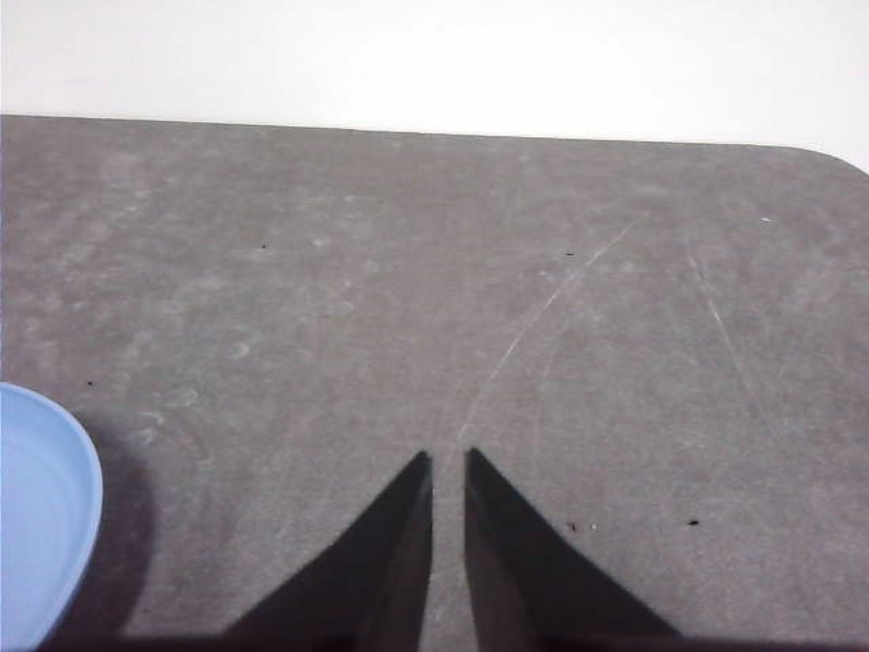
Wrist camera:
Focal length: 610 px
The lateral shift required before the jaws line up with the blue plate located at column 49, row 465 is 6.4 inches to the left.
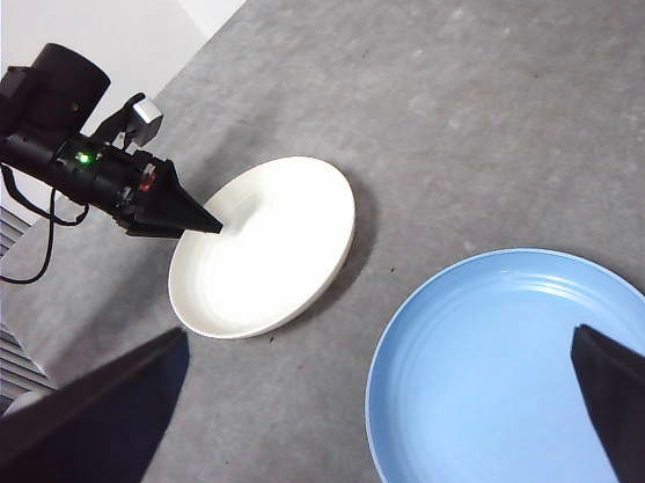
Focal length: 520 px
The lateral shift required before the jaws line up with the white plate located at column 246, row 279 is 5.1 inches to the left.
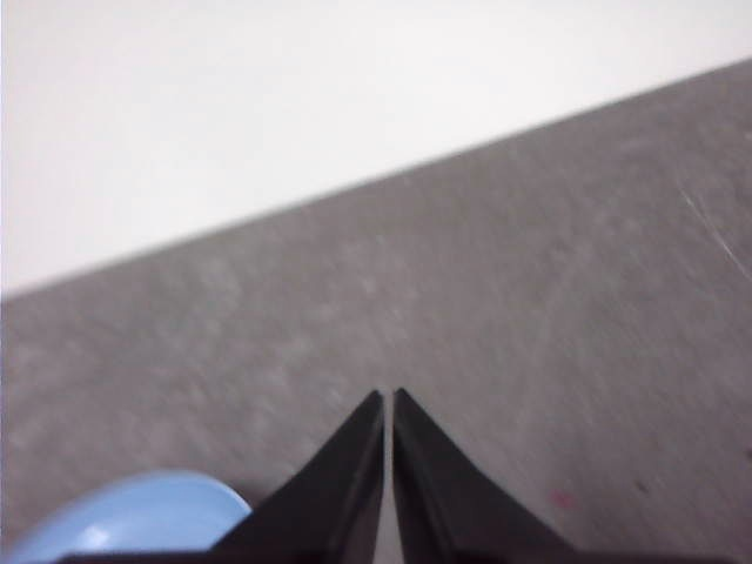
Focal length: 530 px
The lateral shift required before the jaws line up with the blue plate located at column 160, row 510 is 5.3 inches to the left.
